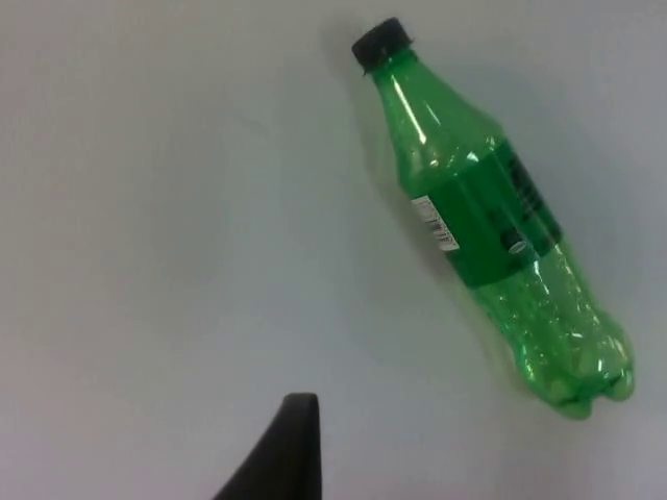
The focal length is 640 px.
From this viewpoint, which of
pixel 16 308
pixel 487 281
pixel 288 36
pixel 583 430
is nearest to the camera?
pixel 16 308

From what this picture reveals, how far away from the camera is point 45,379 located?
0.30 meters

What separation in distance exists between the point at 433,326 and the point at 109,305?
0.17 metres

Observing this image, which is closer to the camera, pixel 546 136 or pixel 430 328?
pixel 430 328

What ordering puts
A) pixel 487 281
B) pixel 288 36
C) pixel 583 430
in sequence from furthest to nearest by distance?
pixel 583 430
pixel 288 36
pixel 487 281

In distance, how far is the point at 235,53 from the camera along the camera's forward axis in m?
0.34

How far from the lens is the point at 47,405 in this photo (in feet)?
0.98

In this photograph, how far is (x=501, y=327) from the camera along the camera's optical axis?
0.35m

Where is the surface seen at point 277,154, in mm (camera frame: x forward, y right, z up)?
(342, -32, 57)

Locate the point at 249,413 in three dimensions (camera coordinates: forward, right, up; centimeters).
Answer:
(32.9, -4.5, -7.8)

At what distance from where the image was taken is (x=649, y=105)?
431mm

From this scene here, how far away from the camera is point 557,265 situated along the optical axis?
32.6 centimetres

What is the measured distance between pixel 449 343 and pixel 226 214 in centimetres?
14.7

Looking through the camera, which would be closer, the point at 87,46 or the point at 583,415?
the point at 87,46

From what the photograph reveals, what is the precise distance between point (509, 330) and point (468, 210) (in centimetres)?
7.3

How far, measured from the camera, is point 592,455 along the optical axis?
399mm

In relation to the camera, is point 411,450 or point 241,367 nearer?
point 241,367

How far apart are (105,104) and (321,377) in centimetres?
17.6

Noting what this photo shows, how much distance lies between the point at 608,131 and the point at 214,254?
0.878ft

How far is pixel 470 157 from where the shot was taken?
0.31m

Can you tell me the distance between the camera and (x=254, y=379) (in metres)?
0.33

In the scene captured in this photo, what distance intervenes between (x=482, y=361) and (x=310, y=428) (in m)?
0.29

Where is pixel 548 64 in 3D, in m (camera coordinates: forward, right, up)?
(0.406, 0.133, 0.125)
